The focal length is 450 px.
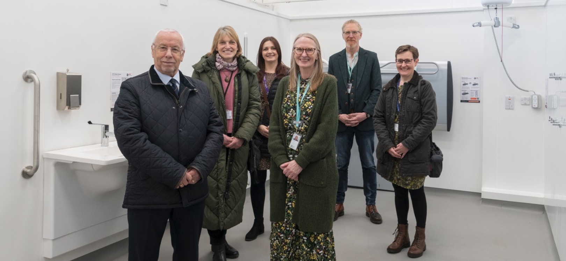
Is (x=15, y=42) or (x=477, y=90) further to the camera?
(x=477, y=90)

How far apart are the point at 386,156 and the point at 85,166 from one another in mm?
1893

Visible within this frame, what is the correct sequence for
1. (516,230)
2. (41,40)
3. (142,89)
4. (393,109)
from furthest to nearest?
(516,230), (393,109), (41,40), (142,89)

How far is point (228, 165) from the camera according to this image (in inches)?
112

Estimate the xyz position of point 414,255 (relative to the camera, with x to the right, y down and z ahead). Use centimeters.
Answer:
(89, 85, 304)

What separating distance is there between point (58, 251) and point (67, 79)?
101 centimetres

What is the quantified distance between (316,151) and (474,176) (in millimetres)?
3135

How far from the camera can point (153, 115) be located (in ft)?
6.70

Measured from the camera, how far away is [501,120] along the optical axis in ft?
14.5

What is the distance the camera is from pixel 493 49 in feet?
14.5

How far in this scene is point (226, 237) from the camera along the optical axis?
3.40 m

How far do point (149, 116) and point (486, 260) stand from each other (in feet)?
7.90

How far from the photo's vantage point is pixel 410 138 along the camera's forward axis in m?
2.89

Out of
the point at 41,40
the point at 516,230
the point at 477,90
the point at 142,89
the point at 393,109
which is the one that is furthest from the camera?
the point at 477,90

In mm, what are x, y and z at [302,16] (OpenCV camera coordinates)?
(236, -1417, 5586)

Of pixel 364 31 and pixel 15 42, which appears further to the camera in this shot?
pixel 364 31

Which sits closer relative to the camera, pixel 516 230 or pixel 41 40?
pixel 41 40

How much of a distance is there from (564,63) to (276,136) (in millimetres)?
1812

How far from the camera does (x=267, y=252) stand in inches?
123

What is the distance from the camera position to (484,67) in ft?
14.6

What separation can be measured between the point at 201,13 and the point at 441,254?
8.85 ft

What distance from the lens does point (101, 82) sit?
2.94 meters

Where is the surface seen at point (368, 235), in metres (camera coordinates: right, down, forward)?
(0.67, 0.83, 3.53)
